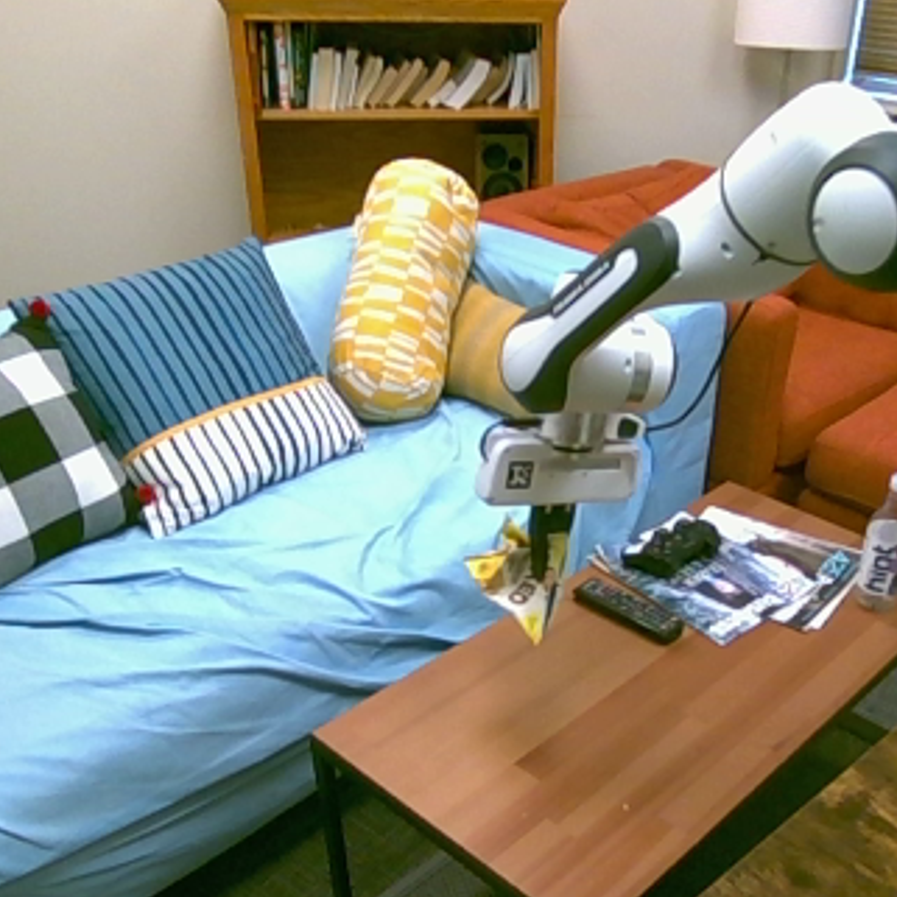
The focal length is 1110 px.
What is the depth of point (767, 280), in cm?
91.8
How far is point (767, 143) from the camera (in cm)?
83.2
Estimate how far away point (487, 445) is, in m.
1.18
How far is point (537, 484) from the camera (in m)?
1.21
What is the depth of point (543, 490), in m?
1.22
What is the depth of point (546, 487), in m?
1.22
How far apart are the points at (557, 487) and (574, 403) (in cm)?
18.0
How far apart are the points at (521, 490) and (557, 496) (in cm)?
4.9
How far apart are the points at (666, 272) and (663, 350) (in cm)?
17.3
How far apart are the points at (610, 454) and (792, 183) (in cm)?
45.8
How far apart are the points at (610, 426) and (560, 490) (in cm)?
9.0
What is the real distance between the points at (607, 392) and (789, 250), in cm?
24.7
